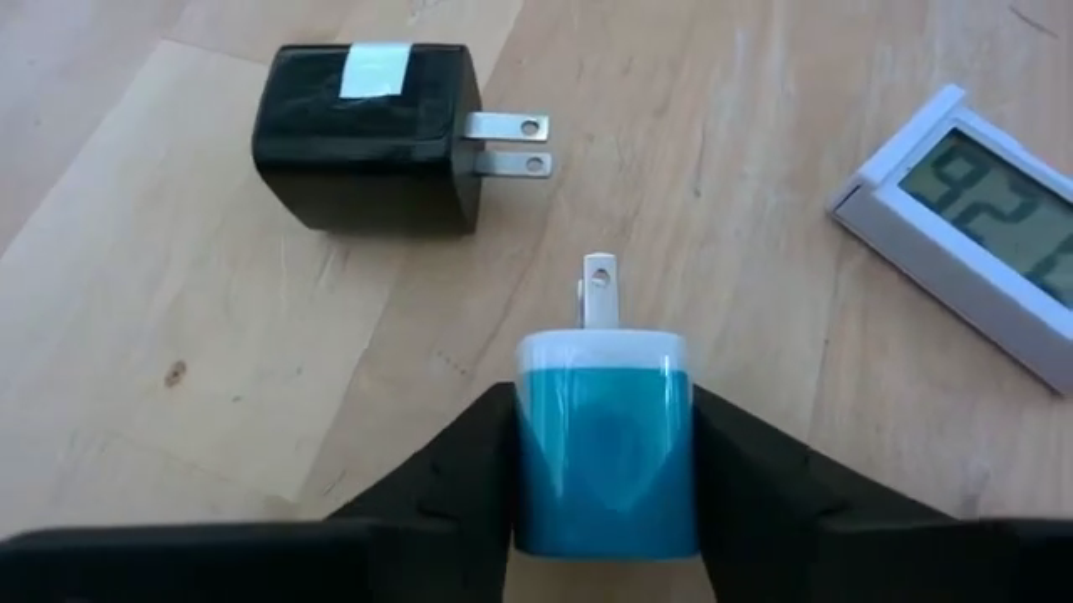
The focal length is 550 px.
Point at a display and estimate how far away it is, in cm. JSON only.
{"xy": [973, 220], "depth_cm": 10.6}
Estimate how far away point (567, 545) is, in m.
0.080
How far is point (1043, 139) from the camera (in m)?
0.126
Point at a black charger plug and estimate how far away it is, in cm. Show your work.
Location: (371, 134)
Endpoints: (252, 139), (547, 139)
Apparent span = 547 − 252 = 295 px
True span ≈ 5.4 cm
Distance = focal length × true span ÷ apparent span = 550 × 5.4 ÷ 295 = 10.1 cm
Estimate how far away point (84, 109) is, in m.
0.139
